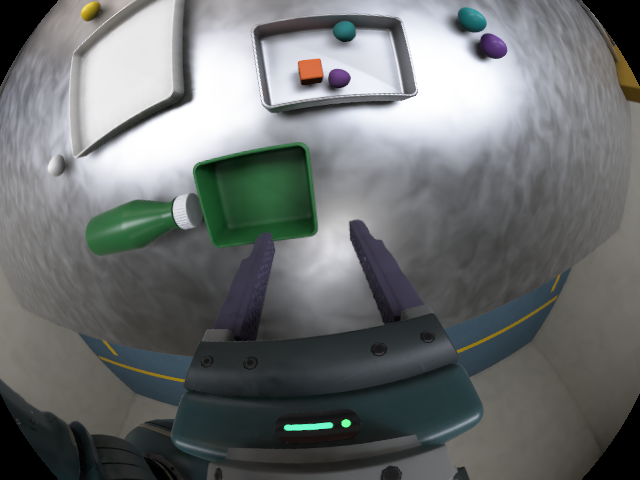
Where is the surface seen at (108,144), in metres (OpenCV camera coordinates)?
(-0.272, -0.123, 0.157)

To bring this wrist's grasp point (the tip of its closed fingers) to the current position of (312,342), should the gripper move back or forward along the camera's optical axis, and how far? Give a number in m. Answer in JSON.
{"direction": "back", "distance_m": 0.110}

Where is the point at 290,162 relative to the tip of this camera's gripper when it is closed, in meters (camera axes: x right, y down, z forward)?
(-0.021, -0.071, 0.027)

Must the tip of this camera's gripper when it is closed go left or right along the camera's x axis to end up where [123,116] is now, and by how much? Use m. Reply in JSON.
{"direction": "left", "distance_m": 0.225}

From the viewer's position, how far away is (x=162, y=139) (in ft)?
0.561

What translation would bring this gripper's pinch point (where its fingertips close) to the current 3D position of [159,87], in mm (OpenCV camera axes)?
(-165, -160, -27)

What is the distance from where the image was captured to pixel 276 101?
0.551 feet

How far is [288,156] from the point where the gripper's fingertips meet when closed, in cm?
8.3

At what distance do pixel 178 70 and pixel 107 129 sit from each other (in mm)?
131

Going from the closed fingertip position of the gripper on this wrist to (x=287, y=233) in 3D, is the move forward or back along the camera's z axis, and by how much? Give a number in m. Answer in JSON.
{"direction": "forward", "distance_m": 0.021}

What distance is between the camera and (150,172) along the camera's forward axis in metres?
0.184

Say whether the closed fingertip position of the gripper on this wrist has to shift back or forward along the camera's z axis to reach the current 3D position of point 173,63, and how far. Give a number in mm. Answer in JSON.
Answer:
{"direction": "back", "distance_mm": 49}

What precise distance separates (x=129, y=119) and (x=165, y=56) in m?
0.080

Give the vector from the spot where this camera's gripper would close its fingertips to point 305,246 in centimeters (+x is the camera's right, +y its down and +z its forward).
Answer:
(-0.9, 1.0, 6.9)

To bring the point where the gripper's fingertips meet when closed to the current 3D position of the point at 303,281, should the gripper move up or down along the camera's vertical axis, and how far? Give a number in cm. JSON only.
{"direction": "down", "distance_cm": 5.4}

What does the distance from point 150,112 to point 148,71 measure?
5.8 cm

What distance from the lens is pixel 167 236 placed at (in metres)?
0.219

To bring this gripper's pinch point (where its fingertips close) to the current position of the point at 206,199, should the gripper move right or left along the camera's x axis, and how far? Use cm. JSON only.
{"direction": "left", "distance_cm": 9.5}

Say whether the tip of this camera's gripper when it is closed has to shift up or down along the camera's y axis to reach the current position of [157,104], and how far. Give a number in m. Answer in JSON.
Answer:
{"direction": "up", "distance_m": 0.128}

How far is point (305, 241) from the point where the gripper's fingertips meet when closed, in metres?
0.067
